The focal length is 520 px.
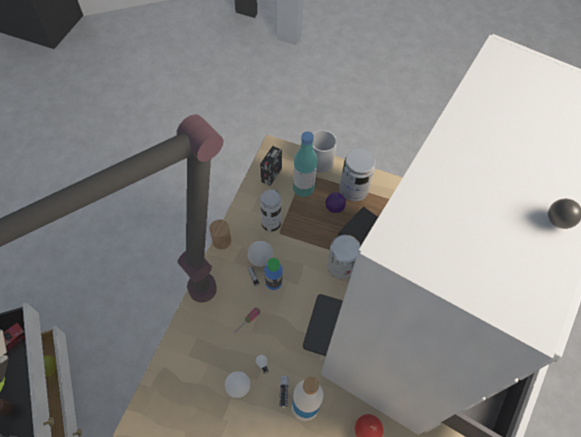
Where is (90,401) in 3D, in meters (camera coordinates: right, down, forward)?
(-0.788, 0.721, 2.068)

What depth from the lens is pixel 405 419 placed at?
3.656 ft

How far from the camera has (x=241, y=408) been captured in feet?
3.844

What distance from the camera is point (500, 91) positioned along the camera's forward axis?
790 millimetres

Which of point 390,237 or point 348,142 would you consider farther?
point 348,142

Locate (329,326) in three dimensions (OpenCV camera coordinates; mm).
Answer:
(95, 260, 1262)

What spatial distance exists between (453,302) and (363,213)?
780 millimetres

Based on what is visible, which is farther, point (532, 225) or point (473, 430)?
point (473, 430)

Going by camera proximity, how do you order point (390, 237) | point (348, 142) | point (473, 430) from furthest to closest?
point (348, 142)
point (473, 430)
point (390, 237)

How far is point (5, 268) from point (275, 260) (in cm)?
166.8

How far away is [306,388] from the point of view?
972 millimetres

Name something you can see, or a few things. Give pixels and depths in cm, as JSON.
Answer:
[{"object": "bottle", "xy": [273, 274], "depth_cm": 123.7}, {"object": "box", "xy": [271, 165], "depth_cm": 139.3}, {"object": "ball", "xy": [260, 253], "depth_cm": 129.4}]

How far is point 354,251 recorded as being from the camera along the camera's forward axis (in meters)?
1.248

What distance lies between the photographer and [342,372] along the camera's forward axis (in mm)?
1100

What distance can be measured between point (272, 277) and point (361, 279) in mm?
560

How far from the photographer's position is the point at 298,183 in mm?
1401

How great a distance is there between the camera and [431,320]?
684 millimetres

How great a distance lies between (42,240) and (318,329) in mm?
1679
